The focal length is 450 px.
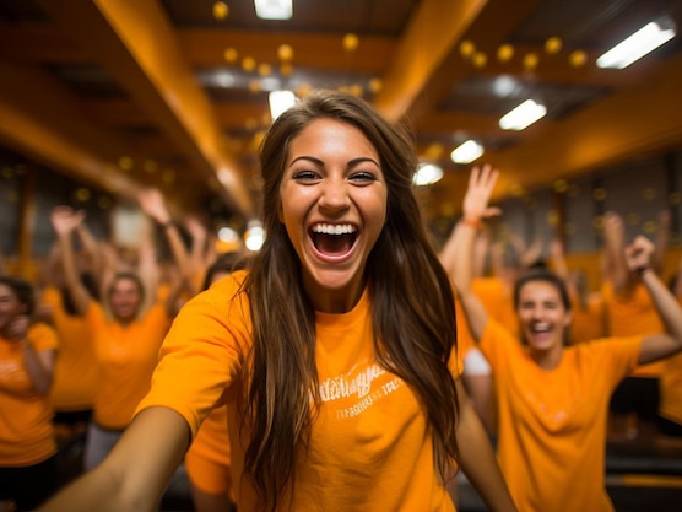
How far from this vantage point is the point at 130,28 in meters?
3.21

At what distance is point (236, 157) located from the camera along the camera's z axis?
8304 millimetres

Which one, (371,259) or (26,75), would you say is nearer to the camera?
(371,259)

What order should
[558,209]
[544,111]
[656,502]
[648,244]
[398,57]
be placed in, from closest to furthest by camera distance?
[648,244] → [656,502] → [398,57] → [544,111] → [558,209]

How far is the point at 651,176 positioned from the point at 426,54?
194 centimetres

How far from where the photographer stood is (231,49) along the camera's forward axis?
3.85 meters

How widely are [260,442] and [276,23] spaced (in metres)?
3.33

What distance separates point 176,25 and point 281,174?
334 centimetres

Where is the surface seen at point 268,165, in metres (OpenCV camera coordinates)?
(-0.18, -0.22, 1.08)

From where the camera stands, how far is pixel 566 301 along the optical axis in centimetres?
184

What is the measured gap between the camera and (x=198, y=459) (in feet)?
4.67

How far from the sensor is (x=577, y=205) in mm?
6212

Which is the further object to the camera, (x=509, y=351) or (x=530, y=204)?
(x=530, y=204)

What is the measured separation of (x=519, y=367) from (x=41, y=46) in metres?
4.84

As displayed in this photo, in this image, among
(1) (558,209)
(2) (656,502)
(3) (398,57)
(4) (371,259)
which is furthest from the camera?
(1) (558,209)

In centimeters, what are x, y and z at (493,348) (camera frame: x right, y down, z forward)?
(60, 36, 176)

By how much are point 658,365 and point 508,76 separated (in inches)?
114

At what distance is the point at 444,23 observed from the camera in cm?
341

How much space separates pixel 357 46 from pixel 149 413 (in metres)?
3.95

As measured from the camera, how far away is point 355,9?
3.32 meters

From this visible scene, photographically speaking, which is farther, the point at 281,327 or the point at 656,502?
the point at 656,502

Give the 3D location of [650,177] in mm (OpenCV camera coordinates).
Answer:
(2111, -535, 3073)

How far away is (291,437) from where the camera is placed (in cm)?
87
